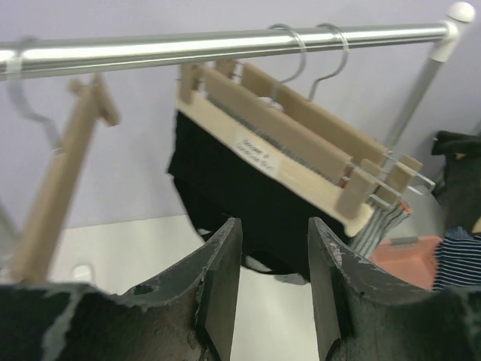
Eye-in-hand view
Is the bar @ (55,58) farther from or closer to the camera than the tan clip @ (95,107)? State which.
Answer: closer
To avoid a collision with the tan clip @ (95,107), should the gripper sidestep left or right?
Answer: right
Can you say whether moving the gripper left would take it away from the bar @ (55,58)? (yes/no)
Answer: no
